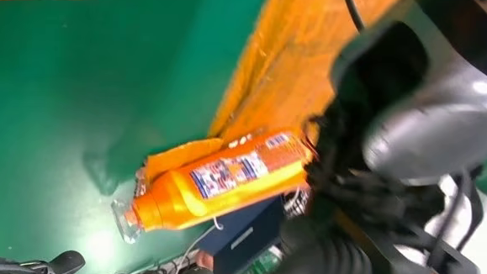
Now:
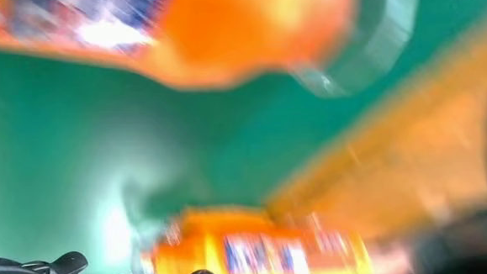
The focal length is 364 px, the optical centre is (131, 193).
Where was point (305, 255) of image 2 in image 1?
[263, 163]
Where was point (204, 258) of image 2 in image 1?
[180, 196]
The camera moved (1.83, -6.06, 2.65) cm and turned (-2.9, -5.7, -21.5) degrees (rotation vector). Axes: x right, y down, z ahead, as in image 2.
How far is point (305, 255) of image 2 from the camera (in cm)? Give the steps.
Match in image 1: (263, 163)
Lens distortion: small
Corrected for the turn = (263, 163) rotated by (2.9, 5.7, 21.5) degrees = (311, 203)
Disparity in y = 203 - 255 = -52 px
Pixels from centre = 203 - 193 = 10 px
Depth = (focal length · move down - pixels from centre · move ahead) / disparity = (364 · (-6.06) - 10 · 2.65) / (-52) = (-2205.84 - 26.5) / (-52) = -2232.34 / (-52) = 42.9 cm
